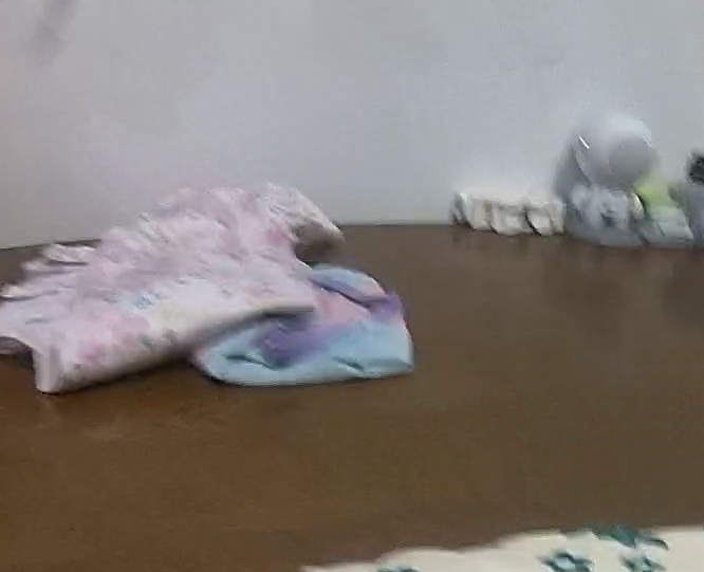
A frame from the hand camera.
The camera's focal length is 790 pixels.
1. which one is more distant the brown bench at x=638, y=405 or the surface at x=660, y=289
The surface at x=660, y=289.
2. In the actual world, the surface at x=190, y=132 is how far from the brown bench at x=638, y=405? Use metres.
0.475 metres.
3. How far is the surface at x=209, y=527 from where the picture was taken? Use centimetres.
31.4 centimetres.
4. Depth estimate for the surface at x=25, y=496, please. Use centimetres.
32.8 centimetres.
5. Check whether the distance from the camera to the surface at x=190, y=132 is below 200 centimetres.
Yes.
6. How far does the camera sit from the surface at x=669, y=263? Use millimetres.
731 millimetres.
